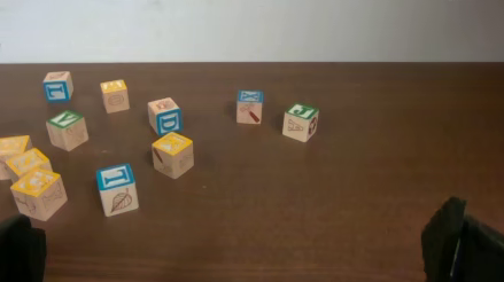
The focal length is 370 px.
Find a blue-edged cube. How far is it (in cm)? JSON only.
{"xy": [57, 79], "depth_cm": 49.6}
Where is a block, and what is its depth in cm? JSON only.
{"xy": [117, 183], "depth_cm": 32.2}
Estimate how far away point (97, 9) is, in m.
0.58
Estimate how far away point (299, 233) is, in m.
0.31
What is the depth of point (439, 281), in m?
0.09
